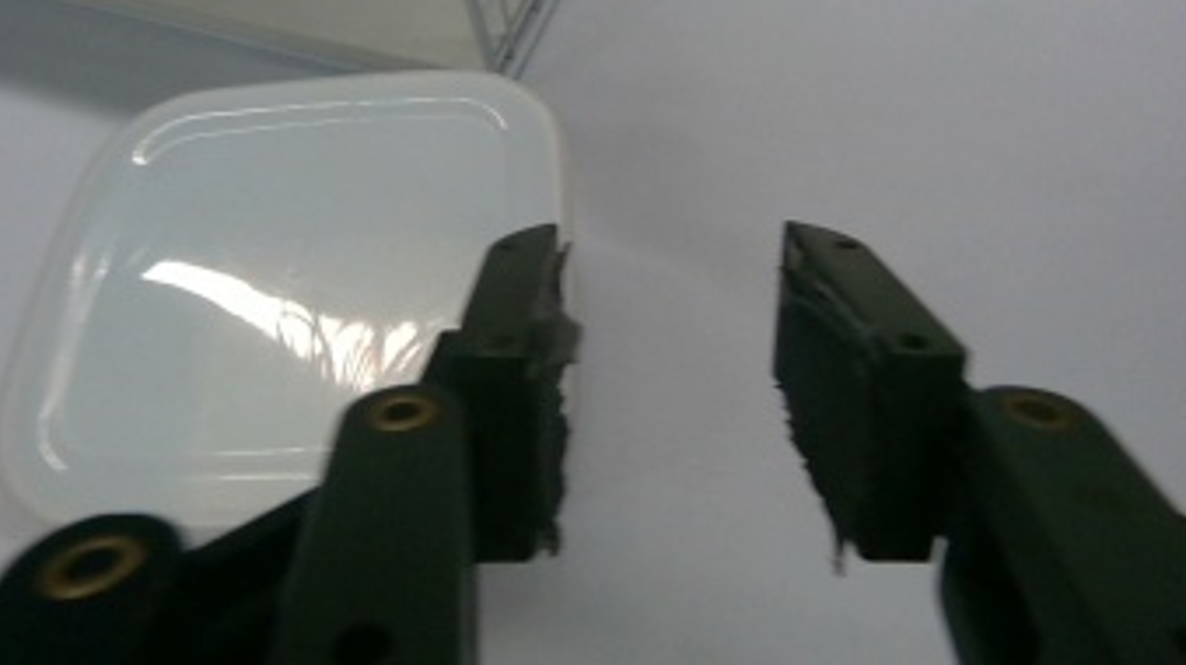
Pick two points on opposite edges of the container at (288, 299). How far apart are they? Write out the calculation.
True size ≈ 13.2 cm
Edges: (22, 500), (448, 74)
Apparent size = sqrt((448 - 22)^2 + (500 - 74)^2) = 602 px
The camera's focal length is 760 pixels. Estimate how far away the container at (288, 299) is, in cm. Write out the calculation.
Distance = focal length * true size / apparent size = 760 * 13.2 / 602 = 16.7 cm
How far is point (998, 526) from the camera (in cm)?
6.4
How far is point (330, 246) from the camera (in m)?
0.183
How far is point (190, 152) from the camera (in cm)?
19.4
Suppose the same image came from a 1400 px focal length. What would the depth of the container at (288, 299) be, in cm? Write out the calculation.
Distance = focal length * true size / apparent size = 1400 * 13.2 / 602 = 30.7 cm
